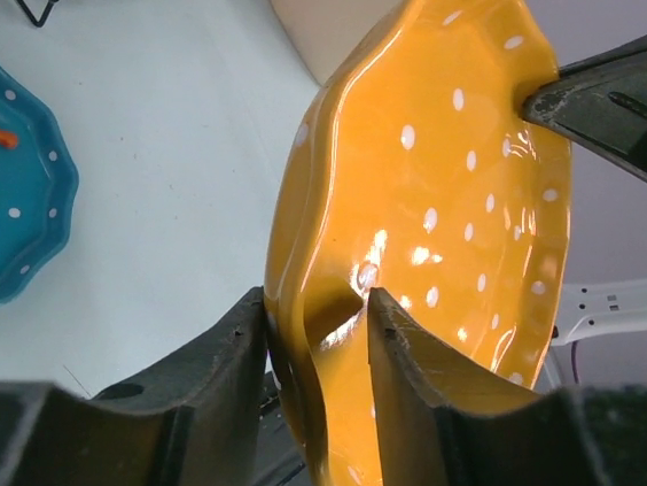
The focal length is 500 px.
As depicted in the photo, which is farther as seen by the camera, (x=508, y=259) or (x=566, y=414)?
(x=508, y=259)

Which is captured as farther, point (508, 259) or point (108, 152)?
point (108, 152)

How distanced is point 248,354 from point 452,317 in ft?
0.386

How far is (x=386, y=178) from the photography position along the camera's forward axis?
0.517 ft

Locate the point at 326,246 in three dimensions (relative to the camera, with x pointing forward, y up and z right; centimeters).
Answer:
(14.0, -0.1, 0.1)

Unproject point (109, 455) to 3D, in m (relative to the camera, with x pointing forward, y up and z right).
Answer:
(0.047, -0.020, -0.020)

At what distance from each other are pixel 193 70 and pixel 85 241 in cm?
21.7

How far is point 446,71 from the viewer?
17.3 cm

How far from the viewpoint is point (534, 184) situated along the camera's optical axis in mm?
235

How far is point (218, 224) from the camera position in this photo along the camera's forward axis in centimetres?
46.4

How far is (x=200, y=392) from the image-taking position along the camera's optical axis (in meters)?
0.074

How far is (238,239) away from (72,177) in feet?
0.528

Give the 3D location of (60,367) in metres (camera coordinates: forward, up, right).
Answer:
(0.339, -0.085, -0.181)

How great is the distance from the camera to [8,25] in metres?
0.381

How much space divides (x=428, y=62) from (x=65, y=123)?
1.088 feet

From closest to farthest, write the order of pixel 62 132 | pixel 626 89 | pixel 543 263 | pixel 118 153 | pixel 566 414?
pixel 566 414 < pixel 626 89 < pixel 543 263 < pixel 62 132 < pixel 118 153

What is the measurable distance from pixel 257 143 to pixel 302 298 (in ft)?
1.422

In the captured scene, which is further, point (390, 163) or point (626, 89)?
point (626, 89)

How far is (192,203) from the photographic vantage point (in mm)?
450

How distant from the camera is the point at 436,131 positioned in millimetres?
174

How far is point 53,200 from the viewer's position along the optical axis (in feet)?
1.155

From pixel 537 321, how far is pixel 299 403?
0.534ft

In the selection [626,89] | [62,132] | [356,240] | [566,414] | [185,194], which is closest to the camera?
[566,414]
